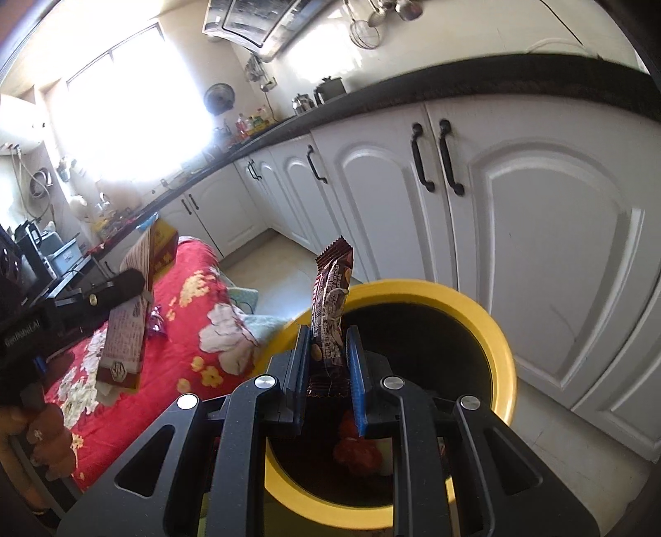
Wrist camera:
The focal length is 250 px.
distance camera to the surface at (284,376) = 8 cm
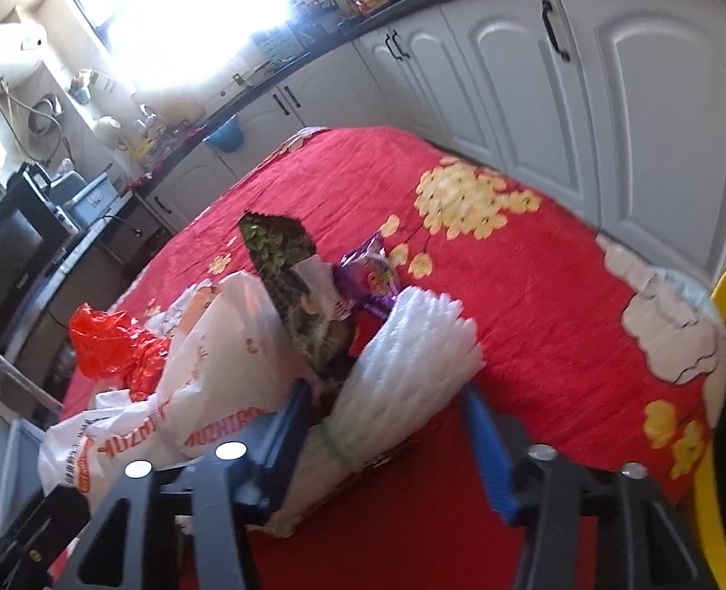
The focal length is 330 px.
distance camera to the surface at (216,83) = 158 cm
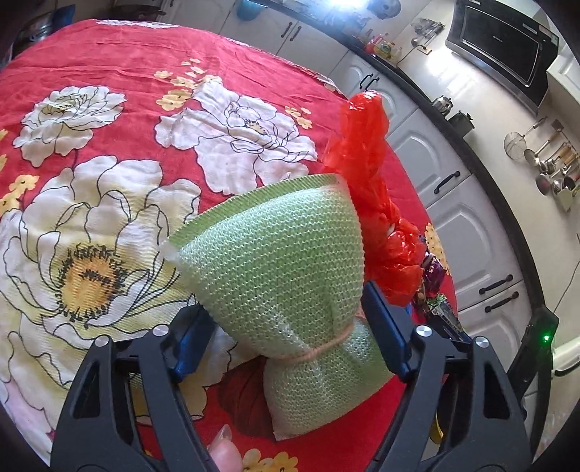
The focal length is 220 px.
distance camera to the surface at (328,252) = 9 cm
